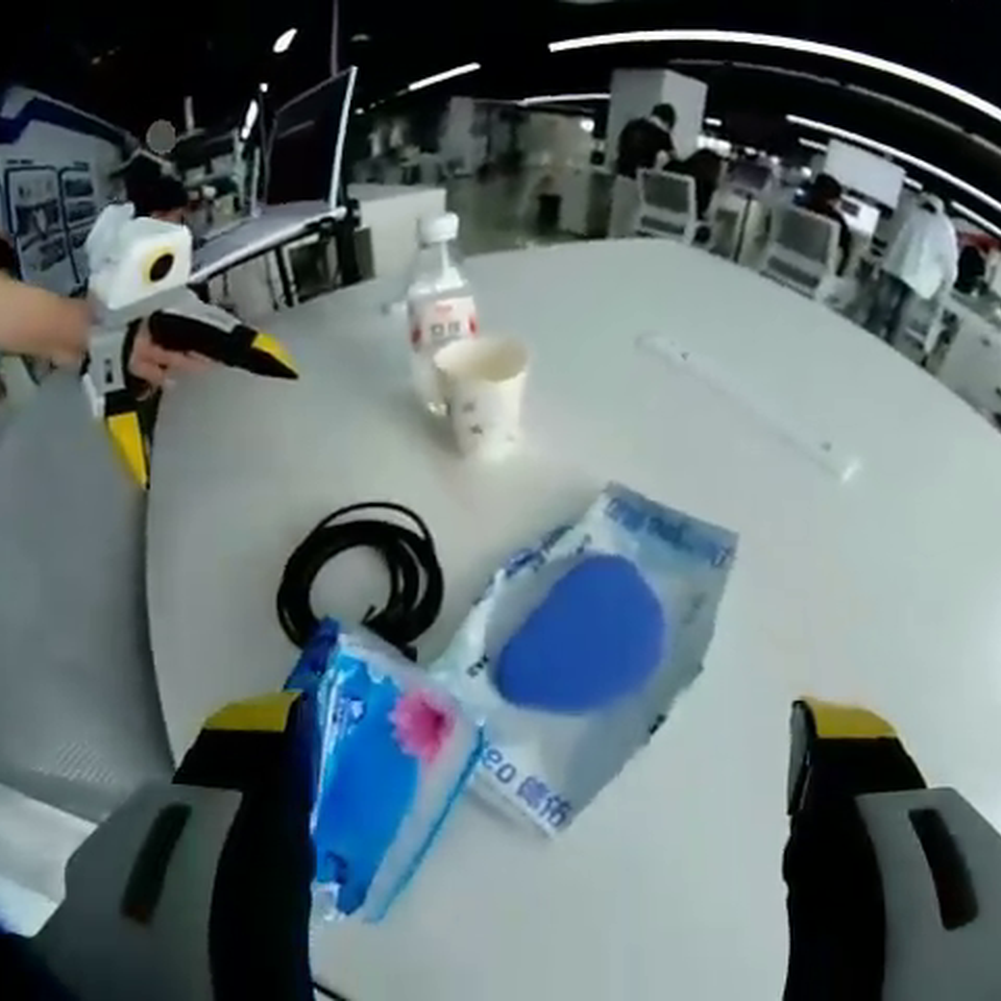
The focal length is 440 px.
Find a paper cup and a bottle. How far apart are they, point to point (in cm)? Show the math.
Paper cup: at (486, 386), depth ≈ 28.9 cm
Bottle: at (441, 303), depth ≈ 31.0 cm
Offset in the image plane ≈ 8.8 cm
Depth offset = 31.0 − 28.9 = 2.1 cm
Straight-line distance = √(offset in the image plane² + depth offset²) = √(8.8² + 2.1²) = 9.0 cm
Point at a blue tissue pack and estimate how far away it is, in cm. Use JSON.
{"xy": [395, 745], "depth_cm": 17.0}
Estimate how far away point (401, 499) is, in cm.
31.9
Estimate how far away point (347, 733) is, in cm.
17.1
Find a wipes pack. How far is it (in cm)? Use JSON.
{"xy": [580, 645], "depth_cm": 23.9}
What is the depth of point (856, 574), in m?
0.289
